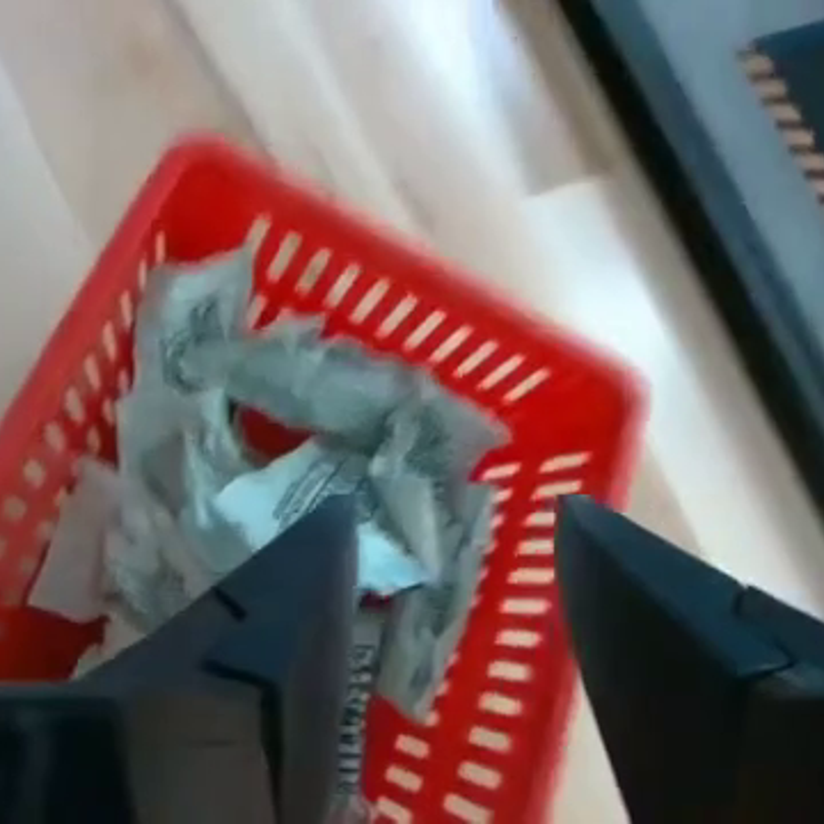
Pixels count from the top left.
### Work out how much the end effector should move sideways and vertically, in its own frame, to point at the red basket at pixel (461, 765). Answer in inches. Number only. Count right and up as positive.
0.1, -2.7

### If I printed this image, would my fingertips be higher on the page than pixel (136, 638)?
yes

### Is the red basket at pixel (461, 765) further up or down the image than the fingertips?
down

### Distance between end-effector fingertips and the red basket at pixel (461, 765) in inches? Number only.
2.8

